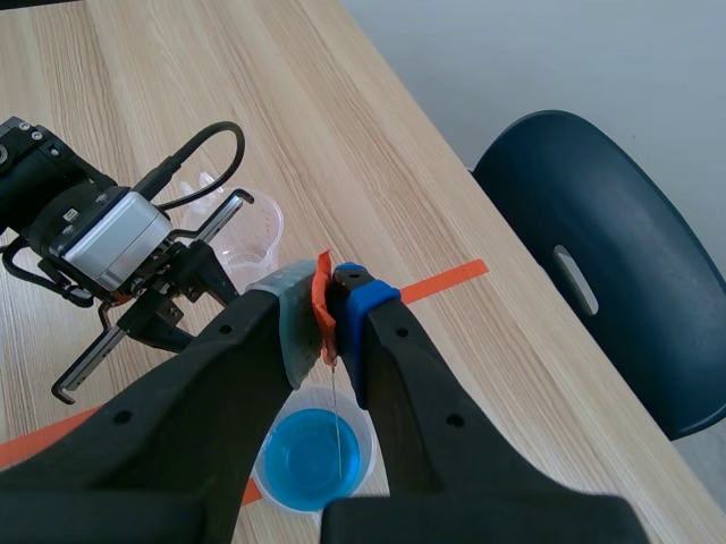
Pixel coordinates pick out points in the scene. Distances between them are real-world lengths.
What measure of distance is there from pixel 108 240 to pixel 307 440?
231 mm

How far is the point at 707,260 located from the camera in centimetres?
48.5

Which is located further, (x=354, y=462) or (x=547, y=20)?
(x=547, y=20)

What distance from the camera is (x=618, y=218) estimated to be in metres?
0.54

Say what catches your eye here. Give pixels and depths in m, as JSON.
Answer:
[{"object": "blue solution", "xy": [311, 451], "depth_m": 0.383}]

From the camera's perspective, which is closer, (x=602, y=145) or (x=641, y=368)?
(x=641, y=368)

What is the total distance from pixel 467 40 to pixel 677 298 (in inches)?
28.97

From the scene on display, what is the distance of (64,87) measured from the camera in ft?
1.98

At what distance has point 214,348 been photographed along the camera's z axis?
81 mm

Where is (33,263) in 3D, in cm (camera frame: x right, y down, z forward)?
(-36.3, -0.7, 47.2)

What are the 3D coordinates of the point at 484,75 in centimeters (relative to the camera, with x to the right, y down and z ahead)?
(26.2, -44.5, 100.9)

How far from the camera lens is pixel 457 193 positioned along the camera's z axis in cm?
58.3

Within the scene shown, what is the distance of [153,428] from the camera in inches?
2.44

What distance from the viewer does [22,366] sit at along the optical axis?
0.42m

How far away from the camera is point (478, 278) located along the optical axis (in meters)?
0.52

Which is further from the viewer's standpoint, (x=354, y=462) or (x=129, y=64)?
(x=129, y=64)

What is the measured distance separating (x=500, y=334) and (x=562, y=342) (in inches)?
2.77

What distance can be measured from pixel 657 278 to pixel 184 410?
0.57 meters
